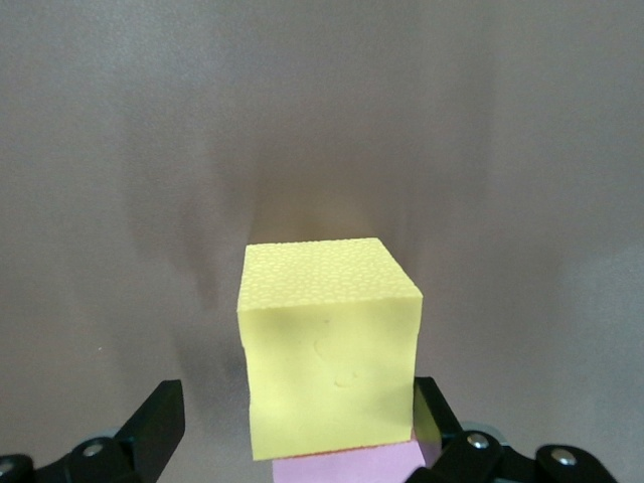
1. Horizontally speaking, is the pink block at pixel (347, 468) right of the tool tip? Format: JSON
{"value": true}
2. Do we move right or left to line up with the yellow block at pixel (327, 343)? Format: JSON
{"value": "right"}
